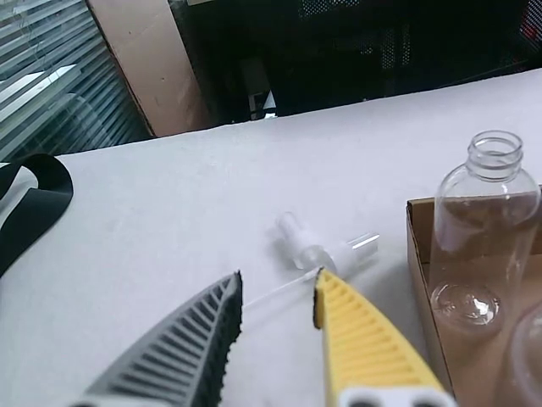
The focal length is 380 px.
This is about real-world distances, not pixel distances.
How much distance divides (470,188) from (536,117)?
261 mm

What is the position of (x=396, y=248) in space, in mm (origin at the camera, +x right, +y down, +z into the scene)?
(92, 32, 280)

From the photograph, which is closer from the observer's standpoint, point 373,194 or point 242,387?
point 242,387

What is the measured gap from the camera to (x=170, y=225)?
360 millimetres

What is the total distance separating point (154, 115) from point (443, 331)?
107.2 centimetres

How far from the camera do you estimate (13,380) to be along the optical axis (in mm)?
266

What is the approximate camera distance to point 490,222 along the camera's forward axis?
0.168 m

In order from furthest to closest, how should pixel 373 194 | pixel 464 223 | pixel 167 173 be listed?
1. pixel 167 173
2. pixel 373 194
3. pixel 464 223

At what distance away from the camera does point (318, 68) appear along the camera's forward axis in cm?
59.6

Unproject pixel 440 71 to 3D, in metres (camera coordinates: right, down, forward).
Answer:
(0.252, -0.198, 0.572)

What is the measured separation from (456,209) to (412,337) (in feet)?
0.305

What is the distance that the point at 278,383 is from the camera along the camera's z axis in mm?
224

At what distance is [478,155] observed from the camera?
0.161 m

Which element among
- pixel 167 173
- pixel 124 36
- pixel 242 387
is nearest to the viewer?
pixel 242 387

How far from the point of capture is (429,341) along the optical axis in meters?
0.206

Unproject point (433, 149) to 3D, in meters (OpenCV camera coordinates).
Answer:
(0.151, -0.051, 0.358)

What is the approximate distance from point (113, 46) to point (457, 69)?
2.898ft

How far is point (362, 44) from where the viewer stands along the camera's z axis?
0.564m

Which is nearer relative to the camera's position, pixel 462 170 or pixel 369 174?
pixel 462 170

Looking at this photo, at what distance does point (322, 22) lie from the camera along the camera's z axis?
0.545 metres

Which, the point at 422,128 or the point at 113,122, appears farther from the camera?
the point at 113,122

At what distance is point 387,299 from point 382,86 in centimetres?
44.1

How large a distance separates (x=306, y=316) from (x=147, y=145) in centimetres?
34.3
